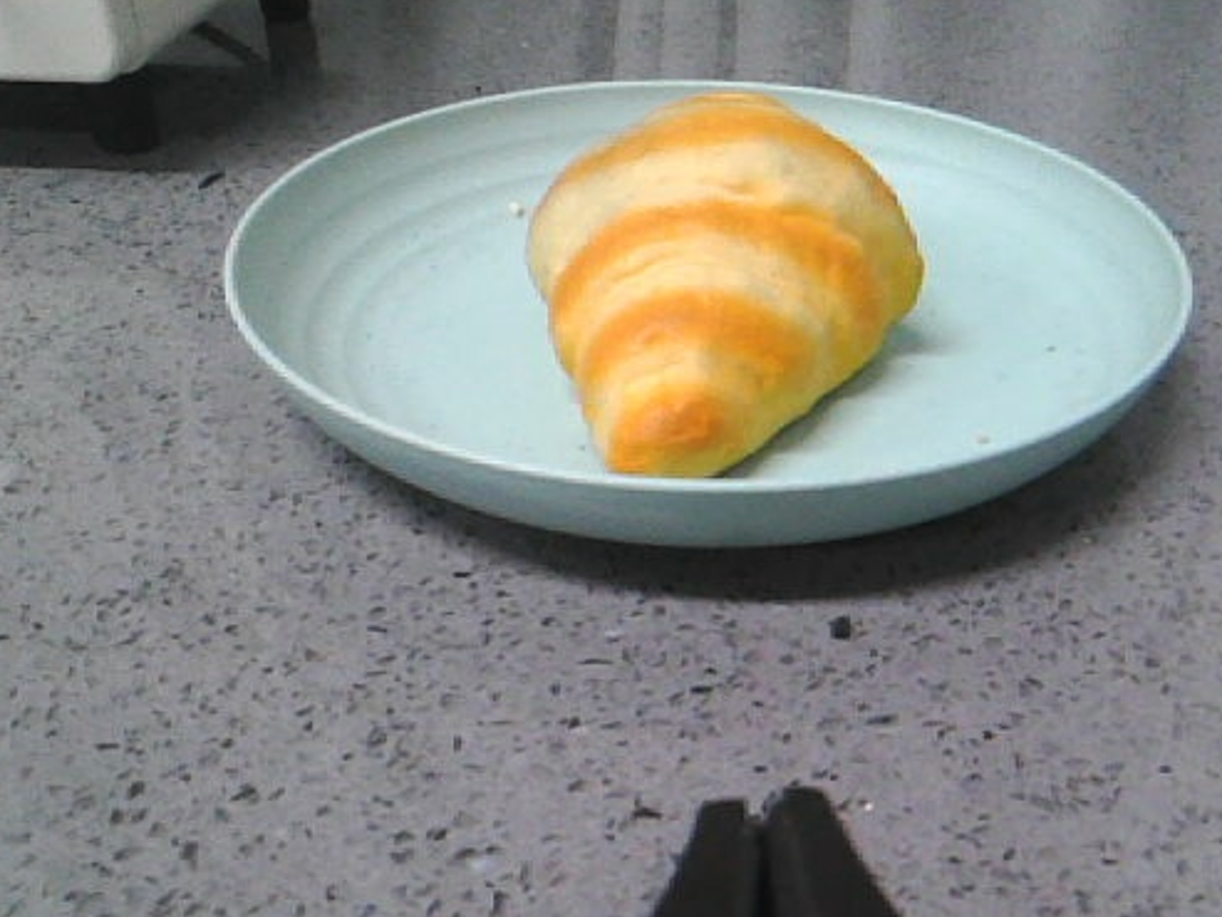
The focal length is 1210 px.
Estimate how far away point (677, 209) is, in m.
0.23
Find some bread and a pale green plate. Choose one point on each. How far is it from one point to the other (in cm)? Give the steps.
Bread: at (722, 258), depth ≈ 22.9 cm
Pale green plate: at (375, 271), depth ≈ 28.5 cm
Difference across the image ≈ 8.4 cm
Depth difference = 28.5 − 22.9 = 5.6 cm
Distance = √(difference across the image² + depth difference²) = √(8.4² + 5.6²) = 10.1 cm
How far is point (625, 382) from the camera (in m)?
0.22
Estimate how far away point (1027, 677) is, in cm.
19.5
